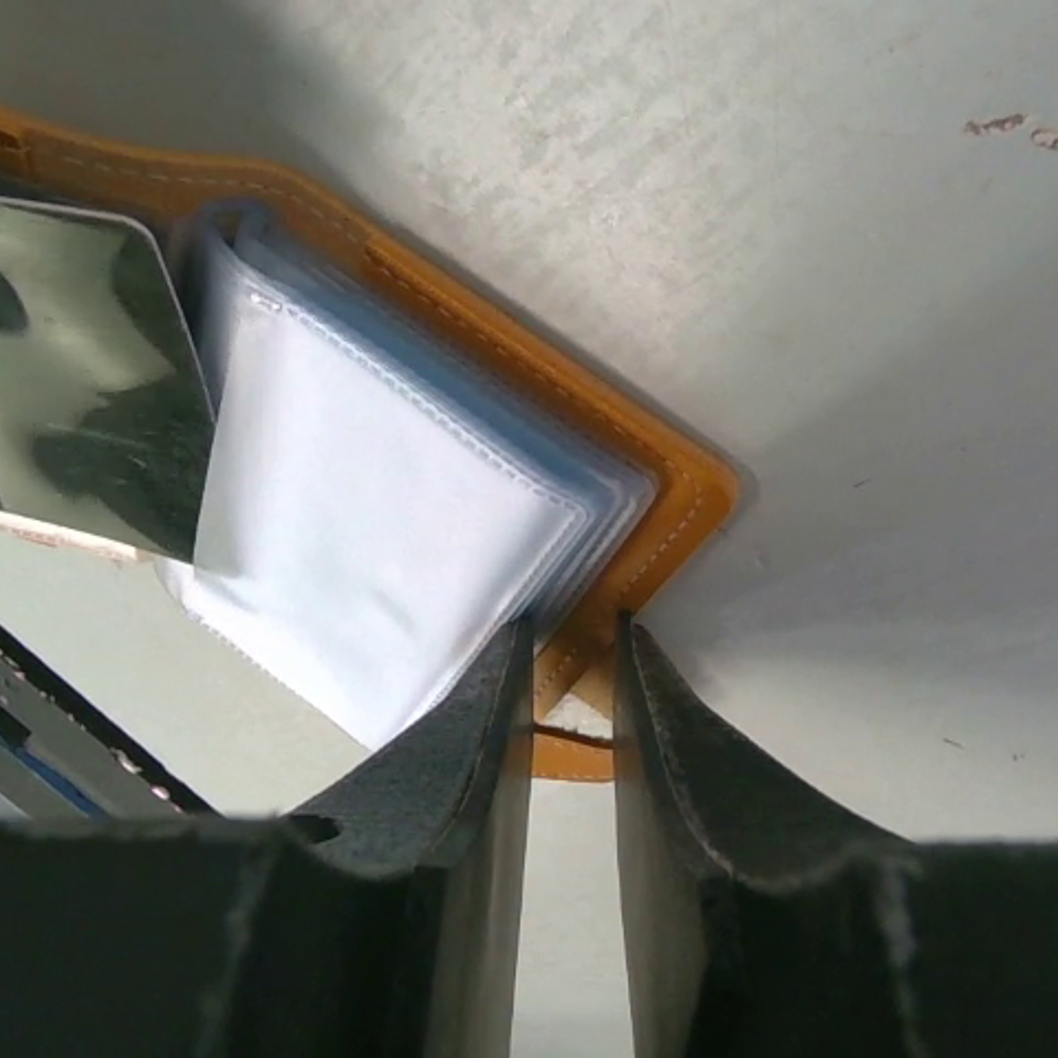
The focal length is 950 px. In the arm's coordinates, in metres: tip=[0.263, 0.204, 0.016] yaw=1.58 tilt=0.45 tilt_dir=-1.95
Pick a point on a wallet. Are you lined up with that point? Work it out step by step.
Wallet: at (609, 486)
Going straight down, the gripper lands at: (572, 635)
Gap right in the picture ~ 0.006 m
Gap up in the picture ~ 0.033 m
Picture right, in the arm's axes = (cos(yaw), sin(yaw)) = (cos(1.58), sin(1.58)) = (-0.009, 1.000)
Picture up, in the arm's axes = (-sin(yaw), cos(yaw)) = (-1.000, -0.009)
Move = gap right * picture right + gap up * picture up = 0.006 * (-0.009, 1.000) + 0.033 * (-1.000, -0.009) = (-0.033, 0.006) m
Target = tip + move = (0.263, 0.204) + (-0.033, 0.006) = (0.230, 0.210) m
Length of the move = sqrt((-0.033)**2 + 0.006**2) = 0.034 m
Lined up (within 0.02 m)? 0.034 >= 0.02, so no
